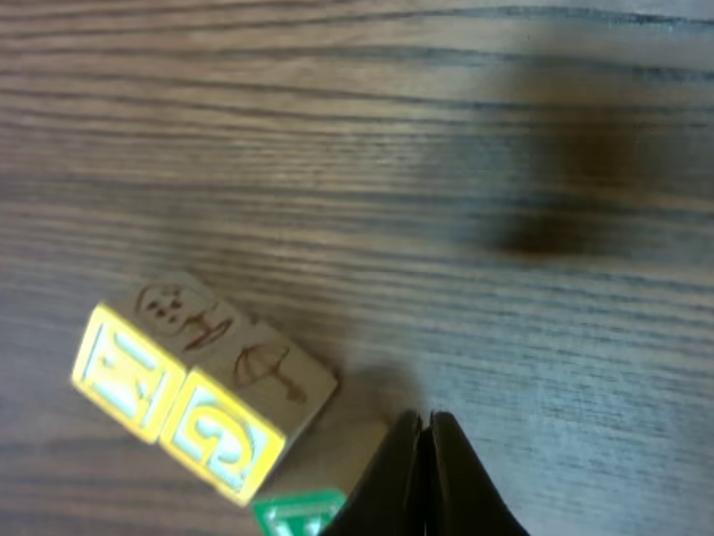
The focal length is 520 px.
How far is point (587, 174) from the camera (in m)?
0.115
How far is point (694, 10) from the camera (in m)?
0.101
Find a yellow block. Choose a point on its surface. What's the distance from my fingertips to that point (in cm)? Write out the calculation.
Where the fingertips would meet: at (422, 440), depth ≈ 9.5 cm
Yellow block: at (217, 436), depth ≈ 12.9 cm
Forward = object depth - fingertip depth = 12.9 - 9.5 = 3.4 cm
Right of the fingertips ≈ -5.2 cm
Down from the fingertips ≈ 1.2 cm
Total distance = √(forward² + right² + down²) = √(3.4² + (-5.2)² + 1.2²) = 6.3 cm
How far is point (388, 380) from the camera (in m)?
0.146
